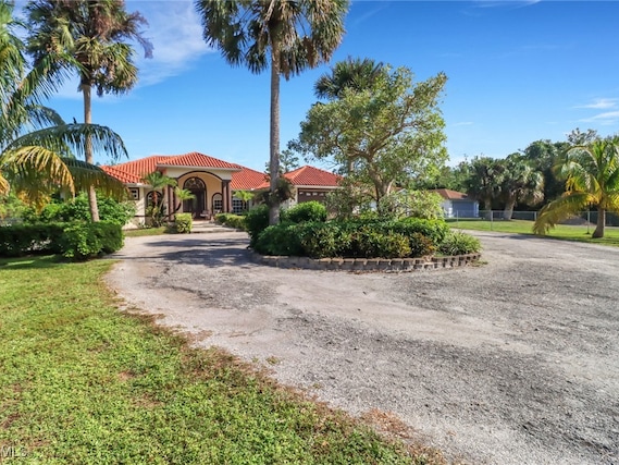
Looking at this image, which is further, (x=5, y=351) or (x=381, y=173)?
(x=381, y=173)

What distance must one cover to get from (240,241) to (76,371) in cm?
1447

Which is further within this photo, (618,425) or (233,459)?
(618,425)

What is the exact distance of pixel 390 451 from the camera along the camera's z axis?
2.59 metres

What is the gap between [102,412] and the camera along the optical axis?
2.99m

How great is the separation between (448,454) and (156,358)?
308 cm

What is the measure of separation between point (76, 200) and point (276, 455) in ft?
71.4

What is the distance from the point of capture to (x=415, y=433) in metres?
2.80

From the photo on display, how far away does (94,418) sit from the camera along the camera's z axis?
2.90 m

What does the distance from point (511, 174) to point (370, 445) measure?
42.6 meters

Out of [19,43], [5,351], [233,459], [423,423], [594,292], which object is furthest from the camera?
[19,43]

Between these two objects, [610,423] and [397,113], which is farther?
[397,113]

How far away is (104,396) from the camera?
323cm

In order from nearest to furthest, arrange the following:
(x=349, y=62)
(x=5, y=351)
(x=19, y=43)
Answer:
1. (x=5, y=351)
2. (x=19, y=43)
3. (x=349, y=62)

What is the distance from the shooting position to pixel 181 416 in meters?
2.95

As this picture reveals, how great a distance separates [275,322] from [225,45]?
1162 cm

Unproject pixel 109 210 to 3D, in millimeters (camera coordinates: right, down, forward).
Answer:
(-12066, -1312, 21552)

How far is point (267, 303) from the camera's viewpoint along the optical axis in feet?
21.3

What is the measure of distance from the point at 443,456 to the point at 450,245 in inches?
360

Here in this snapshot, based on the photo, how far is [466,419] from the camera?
2.99 metres

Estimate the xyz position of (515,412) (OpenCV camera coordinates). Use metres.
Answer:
(1.74, 1.52, 3.11)

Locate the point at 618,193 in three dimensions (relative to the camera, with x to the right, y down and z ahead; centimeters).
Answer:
(1437, -182, 1727)

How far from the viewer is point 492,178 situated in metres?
40.2
